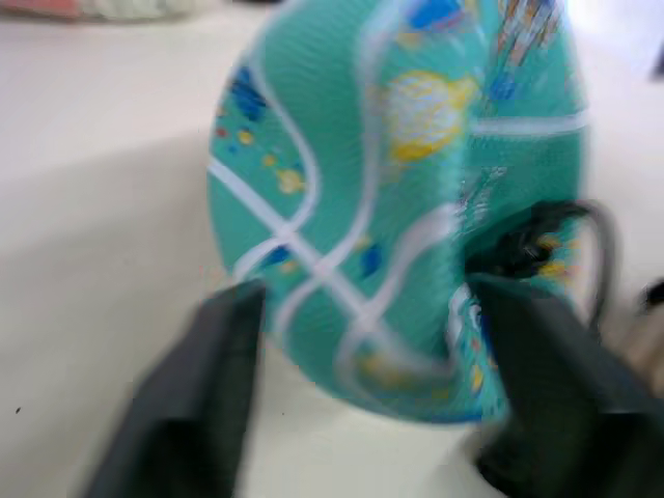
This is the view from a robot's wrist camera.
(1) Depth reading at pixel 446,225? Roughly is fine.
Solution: I'd estimate 0.08 meters.
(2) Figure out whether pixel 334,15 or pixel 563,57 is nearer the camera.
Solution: Pixel 334,15.
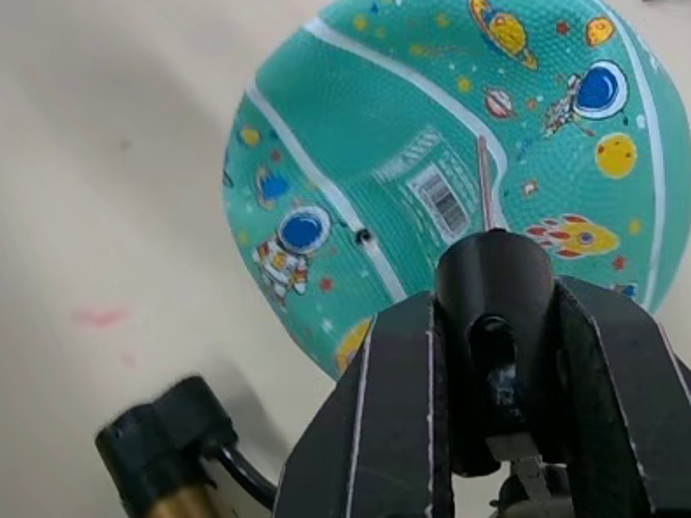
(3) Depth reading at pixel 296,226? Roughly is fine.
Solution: I'd estimate 0.23 meters.
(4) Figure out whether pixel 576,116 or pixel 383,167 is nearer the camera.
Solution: Pixel 576,116.
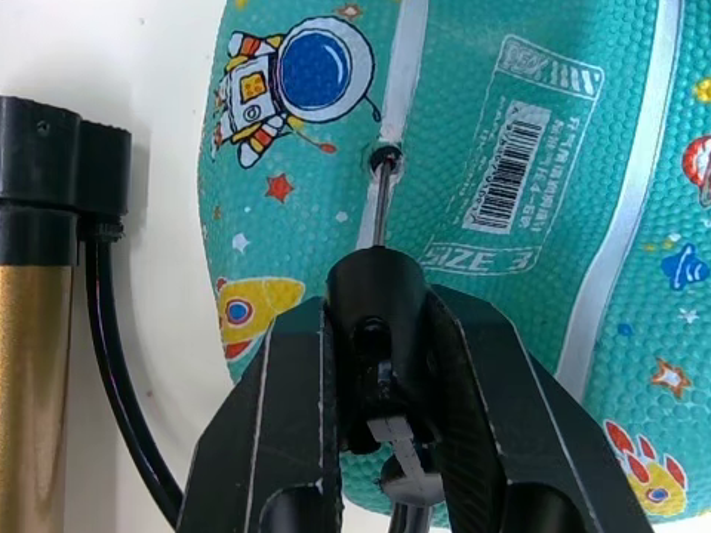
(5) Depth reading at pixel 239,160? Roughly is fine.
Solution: I'd estimate 0.12 meters.
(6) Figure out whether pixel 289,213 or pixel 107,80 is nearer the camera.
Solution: Pixel 289,213.
